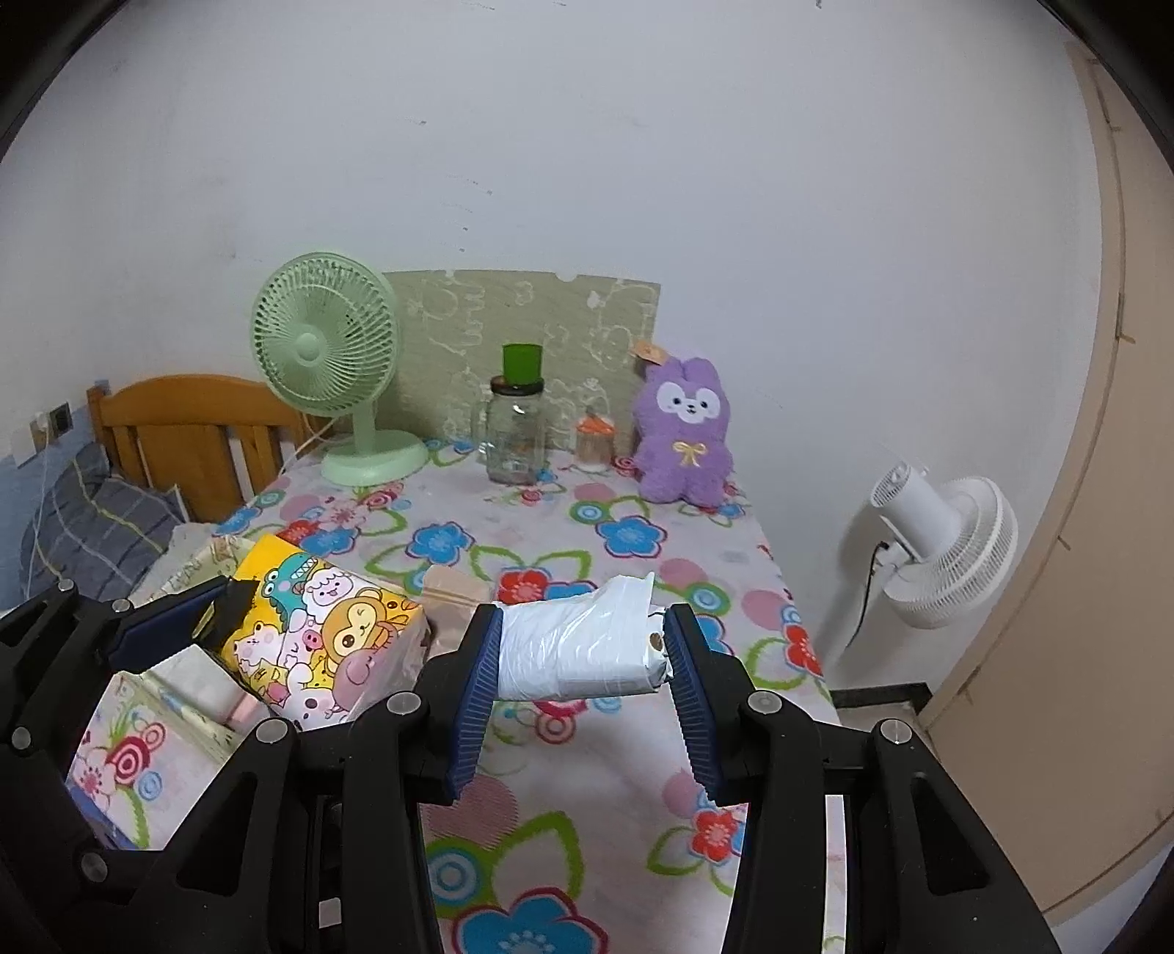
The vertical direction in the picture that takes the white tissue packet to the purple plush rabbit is up.
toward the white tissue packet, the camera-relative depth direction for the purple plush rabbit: closer
